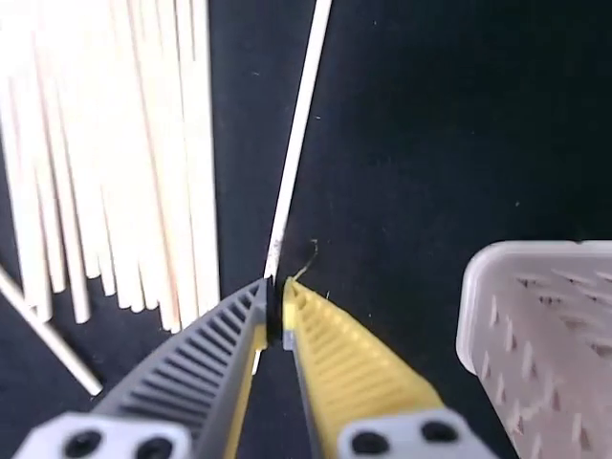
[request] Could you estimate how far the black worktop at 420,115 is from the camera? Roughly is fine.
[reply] I'd say 18 centimetres.
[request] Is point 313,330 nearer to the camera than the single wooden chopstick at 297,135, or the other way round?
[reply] Point 313,330 is closer to the camera.
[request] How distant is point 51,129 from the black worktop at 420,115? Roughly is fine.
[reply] They're about 15 centimetres apart.
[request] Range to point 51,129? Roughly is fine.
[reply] Close to 18 centimetres.
